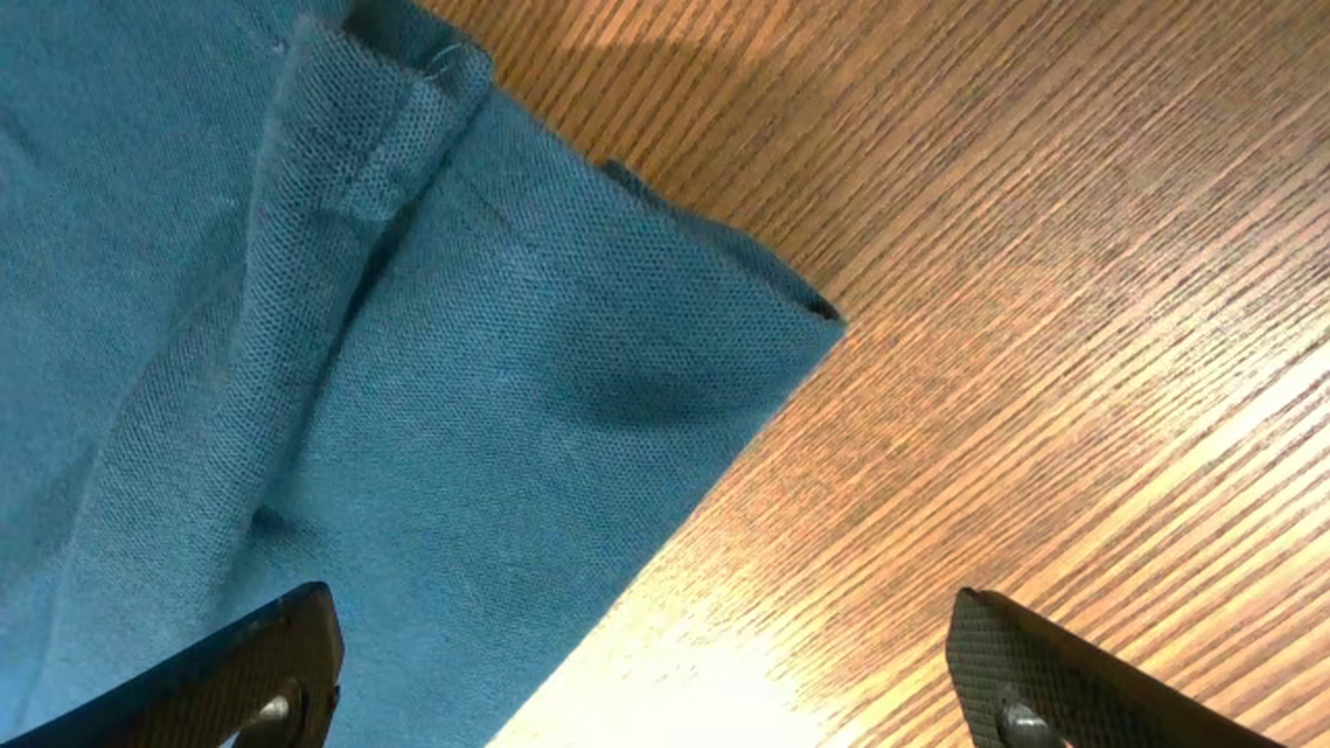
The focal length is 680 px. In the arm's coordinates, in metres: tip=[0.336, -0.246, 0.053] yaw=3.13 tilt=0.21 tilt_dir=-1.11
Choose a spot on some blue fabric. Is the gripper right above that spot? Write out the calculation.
Blue fabric: at (400, 366)
Where the gripper would land: (684, 471)
Error right in the picture: about -0.062 m
Error up in the picture: about 0.022 m
Picture right, in the arm's axes = (cos(yaw), sin(yaw)) = (cos(3.13), sin(3.13)) = (-1.000, 0.012)
Picture up, in the arm's axes = (-sin(yaw), cos(yaw)) = (-0.012, -1.000)
Move = error right * picture right + error up * picture up = -0.062 * (-1.000, 0.012) + 0.022 * (-0.012, -1.000) = (0.062, -0.023) m
New position = tip + move = (0.336, -0.246) + (0.062, -0.023) = (0.398, -0.269) m
Length of the move = sqrt(0.062^2 + (-0.023)^2) = 0.066 m
Lined up (within 0.02 m)? 0.066 >= 0.02, so no
